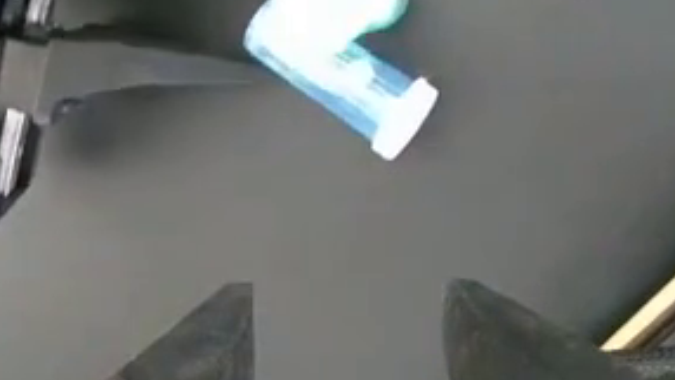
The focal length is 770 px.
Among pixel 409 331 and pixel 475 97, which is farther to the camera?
pixel 409 331

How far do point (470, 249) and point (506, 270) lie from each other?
13 millimetres

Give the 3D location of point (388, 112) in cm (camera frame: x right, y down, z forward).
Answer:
(1.4, -2.3, 22.7)

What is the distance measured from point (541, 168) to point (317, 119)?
76mm

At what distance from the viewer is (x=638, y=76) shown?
235 millimetres

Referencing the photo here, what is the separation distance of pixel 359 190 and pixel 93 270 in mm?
121

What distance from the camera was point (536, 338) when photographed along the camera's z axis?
0.282ft

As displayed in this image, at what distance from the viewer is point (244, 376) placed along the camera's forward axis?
0.088 metres

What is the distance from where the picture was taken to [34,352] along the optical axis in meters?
0.330

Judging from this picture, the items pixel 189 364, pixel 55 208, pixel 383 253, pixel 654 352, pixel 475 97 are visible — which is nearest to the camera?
pixel 189 364

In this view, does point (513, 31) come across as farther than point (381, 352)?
No

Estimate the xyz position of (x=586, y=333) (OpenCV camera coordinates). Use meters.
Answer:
(0.080, 0.047, 0.256)

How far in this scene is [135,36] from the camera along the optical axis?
24.5cm

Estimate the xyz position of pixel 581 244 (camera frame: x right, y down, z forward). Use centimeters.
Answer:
(7.7, 1.7, 25.0)

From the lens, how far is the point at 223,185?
11.17 inches

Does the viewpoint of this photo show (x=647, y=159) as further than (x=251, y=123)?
No

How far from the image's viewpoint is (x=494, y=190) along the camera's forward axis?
0.255 meters

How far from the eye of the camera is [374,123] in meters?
0.229

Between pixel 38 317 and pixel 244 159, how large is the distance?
12.6cm

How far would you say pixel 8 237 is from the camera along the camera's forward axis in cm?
32.0

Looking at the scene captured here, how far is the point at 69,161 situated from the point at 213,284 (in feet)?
0.254

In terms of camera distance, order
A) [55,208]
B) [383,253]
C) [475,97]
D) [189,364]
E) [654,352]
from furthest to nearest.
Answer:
[55,208] > [383,253] > [475,97] > [654,352] > [189,364]

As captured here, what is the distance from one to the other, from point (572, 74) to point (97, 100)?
0.172 meters
